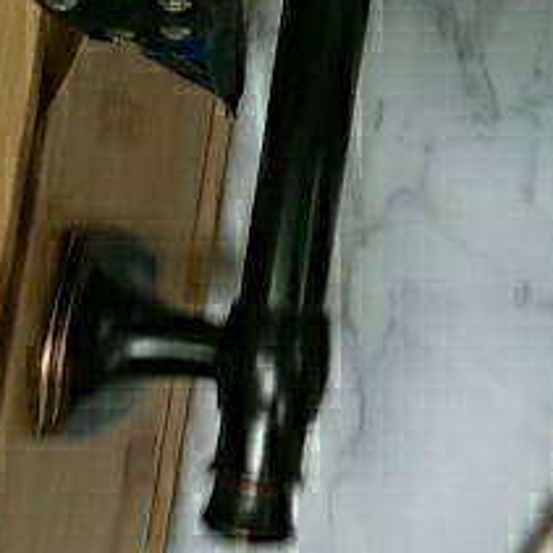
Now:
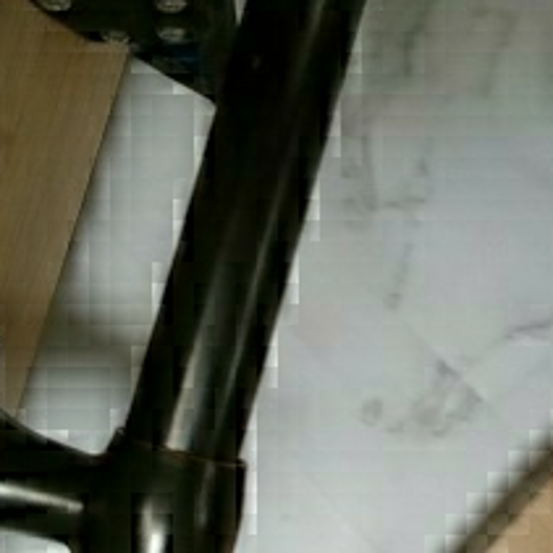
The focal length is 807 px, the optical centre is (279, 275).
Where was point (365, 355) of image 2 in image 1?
[508, 246]
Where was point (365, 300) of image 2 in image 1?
[501, 198]
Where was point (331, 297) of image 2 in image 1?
[471, 201]
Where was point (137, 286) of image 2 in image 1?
hidden
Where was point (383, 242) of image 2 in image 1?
[511, 146]
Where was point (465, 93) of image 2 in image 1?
out of view
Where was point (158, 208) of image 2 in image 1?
hidden
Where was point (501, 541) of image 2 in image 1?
out of view
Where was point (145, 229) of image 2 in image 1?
hidden
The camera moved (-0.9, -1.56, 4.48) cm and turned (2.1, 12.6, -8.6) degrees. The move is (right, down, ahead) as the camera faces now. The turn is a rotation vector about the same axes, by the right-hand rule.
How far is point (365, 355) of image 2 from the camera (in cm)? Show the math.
In image 1: (508, 246)
Lens distortion: small
With the camera's turn undone = (508, 246) rotated by (-2.1, -12.6, 8.6) degrees = (325, 296)
Disparity in y = 296 - 355 = -59 px
Pixels from centre = 296 - 275 = 21 px
Depth = (focal length * move down - pixels from centre * move ahead) / disparity = (807 * (-1.56) - 21 * 4.48) / (-59) = (-1258.92 - 94.08) / (-59) = -1353 / (-59) = 22.9 cm
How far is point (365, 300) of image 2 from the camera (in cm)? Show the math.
In image 1: (501, 198)
Lens distortion: small
With the camera's turn undone = (501, 198) rotated by (-2.1, -12.6, 8.6) degrees = (325, 250)
Disparity in y = 250 - 300 = -50 px
Pixels from centre = 250 - 275 = -25 px
Depth = (focal length * move down - pixels from centre * move ahead) / disparity = (807 * (-1.56) - (-25) * 4.48) / (-50) = (-1258.92 - (-112)) / (-50) = -1146.92 / (-50) = 22.9 cm
